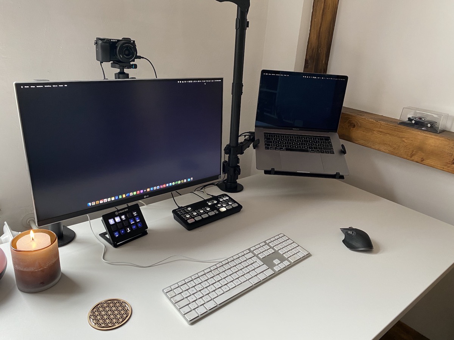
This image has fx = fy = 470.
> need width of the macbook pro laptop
0.32m.
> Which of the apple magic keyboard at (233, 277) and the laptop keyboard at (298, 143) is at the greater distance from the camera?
The laptop keyboard.
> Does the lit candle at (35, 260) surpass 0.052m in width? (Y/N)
Y.
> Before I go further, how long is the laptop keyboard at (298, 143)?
0.25m.
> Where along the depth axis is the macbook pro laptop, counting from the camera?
1.81m.
